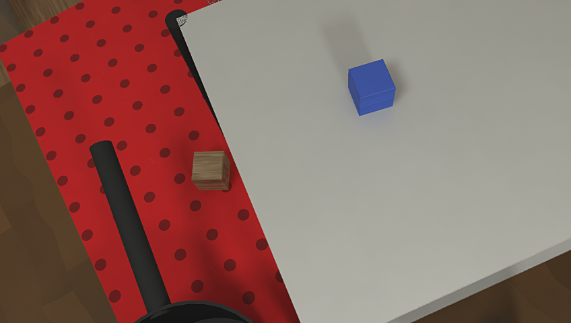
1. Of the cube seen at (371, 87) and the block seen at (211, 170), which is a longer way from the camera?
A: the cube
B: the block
B: the block
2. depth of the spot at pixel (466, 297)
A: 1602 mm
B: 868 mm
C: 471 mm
C: 471 mm
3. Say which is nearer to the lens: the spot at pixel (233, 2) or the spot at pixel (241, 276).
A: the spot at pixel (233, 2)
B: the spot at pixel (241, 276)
A: the spot at pixel (233, 2)
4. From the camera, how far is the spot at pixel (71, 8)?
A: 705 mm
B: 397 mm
A: 705 mm
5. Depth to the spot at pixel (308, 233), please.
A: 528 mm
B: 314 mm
B: 314 mm
